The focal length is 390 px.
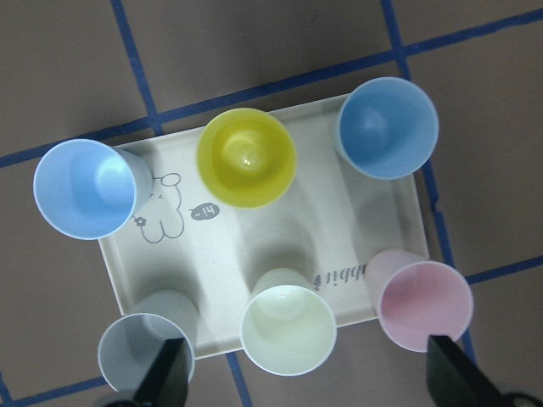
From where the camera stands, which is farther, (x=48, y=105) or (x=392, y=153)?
(x=48, y=105)

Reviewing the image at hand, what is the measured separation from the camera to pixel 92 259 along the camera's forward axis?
388 mm

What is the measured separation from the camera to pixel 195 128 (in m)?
0.373

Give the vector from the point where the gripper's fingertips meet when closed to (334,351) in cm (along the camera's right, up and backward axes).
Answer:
(5.0, -9.4, -24.7)

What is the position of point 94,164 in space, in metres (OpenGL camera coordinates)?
(-0.160, 0.037, -0.350)

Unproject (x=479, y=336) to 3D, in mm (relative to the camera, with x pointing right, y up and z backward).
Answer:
(217, -138, -414)

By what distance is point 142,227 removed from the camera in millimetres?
384

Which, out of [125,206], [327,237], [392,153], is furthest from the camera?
[327,237]

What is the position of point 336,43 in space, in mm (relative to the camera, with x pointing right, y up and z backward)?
(58, 151, -368)

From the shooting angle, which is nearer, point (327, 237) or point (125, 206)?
point (125, 206)

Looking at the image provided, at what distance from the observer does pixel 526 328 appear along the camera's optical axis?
41.4cm

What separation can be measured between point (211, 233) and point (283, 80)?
0.162m

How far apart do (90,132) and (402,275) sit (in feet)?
1.056

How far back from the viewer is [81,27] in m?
0.360

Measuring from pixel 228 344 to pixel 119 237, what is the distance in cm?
15.3

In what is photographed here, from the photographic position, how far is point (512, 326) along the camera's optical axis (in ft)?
1.357

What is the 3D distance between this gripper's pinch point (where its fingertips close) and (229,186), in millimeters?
164

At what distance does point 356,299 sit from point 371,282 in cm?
5.5

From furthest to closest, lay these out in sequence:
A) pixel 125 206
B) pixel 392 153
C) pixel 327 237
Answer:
pixel 327 237, pixel 125 206, pixel 392 153

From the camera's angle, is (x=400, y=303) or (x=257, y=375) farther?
(x=257, y=375)

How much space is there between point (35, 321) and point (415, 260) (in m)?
0.371

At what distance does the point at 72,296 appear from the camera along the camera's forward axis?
0.393 meters

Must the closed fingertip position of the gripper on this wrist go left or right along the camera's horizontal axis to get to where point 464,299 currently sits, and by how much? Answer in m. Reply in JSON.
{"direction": "right", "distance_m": 0.141}

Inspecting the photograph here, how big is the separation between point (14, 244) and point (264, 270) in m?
0.245

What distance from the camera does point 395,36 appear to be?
37.0 cm

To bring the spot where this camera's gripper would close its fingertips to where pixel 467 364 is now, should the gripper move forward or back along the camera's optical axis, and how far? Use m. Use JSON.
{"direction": "back", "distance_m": 0.038}

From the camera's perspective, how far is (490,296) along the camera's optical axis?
0.408m
